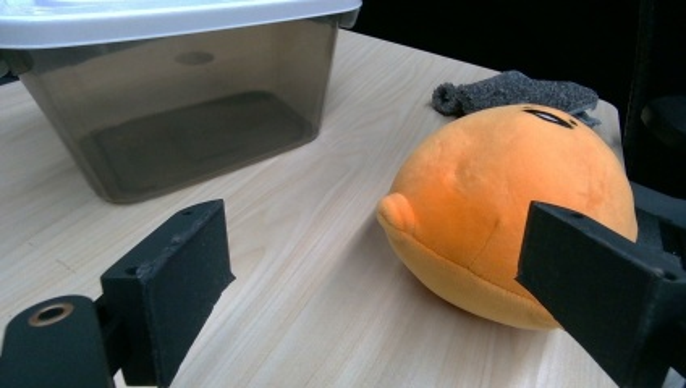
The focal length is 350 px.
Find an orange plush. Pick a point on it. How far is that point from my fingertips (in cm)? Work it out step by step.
Where the fingertips would meet: pixel (373, 217), depth: about 11.4 cm
Orange plush: pixel (520, 201), depth: about 16.1 cm
Ahead = object depth - fingertip depth = 16.1 - 11.4 = 4.7 cm
Right of the fingertips: about 7.2 cm
Down from the fingertips: about -0.4 cm
Straight-line distance = sqrt(ahead^2 + right^2 + down^2) = sqrt(4.7^2 + 7.2^2 + (-0.4)^2) = 8.6 cm
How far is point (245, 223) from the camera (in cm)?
25.4
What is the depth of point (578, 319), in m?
0.075
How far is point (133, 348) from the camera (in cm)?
6.4
